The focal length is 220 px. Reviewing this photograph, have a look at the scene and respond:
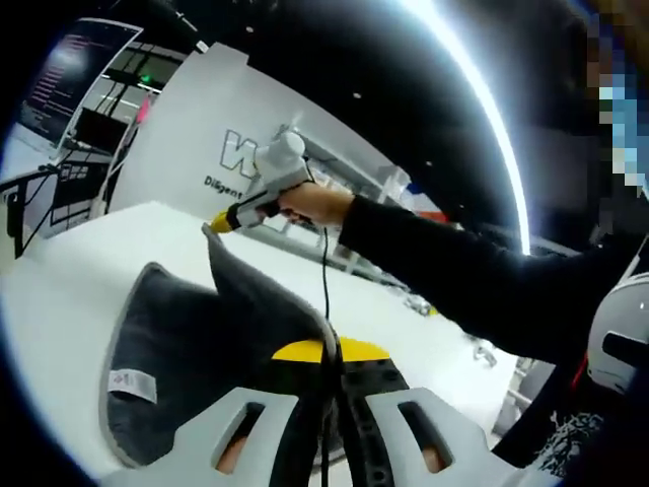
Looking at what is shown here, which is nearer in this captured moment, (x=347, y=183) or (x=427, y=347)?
(x=427, y=347)

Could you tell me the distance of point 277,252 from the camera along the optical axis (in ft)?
3.527

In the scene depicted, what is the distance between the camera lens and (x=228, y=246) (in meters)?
0.728

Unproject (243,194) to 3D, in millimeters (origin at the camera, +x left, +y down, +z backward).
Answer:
(1071, -622, -2543)

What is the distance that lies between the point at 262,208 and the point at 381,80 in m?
2.449

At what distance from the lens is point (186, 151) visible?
1983mm

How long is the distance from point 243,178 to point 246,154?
0.303 m

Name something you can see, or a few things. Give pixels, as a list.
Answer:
- white tag (133, 384)
- white table (81, 264)
- dark grey towel (193, 344)

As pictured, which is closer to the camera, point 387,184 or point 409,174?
point 387,184

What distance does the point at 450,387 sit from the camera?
1.133 feet

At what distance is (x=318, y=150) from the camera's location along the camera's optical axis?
2386mm

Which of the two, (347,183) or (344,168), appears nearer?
(344,168)

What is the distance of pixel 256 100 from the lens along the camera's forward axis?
7.309 feet

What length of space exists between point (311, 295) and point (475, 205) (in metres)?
4.292

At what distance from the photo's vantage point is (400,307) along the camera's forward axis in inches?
41.24

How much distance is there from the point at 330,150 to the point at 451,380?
7.778 feet

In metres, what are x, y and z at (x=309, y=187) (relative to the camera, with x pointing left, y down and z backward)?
(0.027, -0.084, -0.313)

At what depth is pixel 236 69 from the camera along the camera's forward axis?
1909 mm
